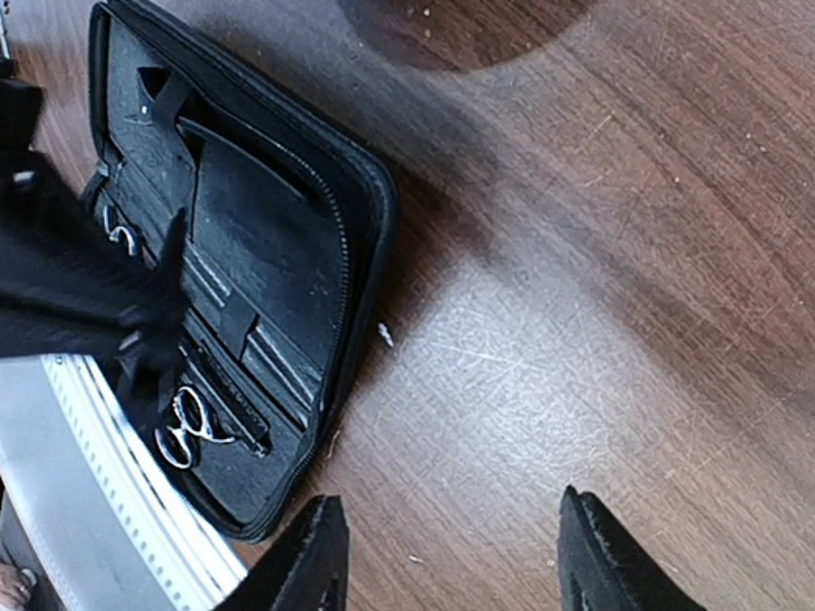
Where does the case seen at (288,205) sit, left or right, with respect to the gripper? Answer in a sentence.
In the photo, the case seen at (288,205) is found to the left of the gripper.
In the direction the gripper is pointing, how far off is the case seen at (288,205)? No need to be exact. Answer in a sentence.
Depth-wise, along the approach, the case seen at (288,205) lies in front of the fingers by 102mm.
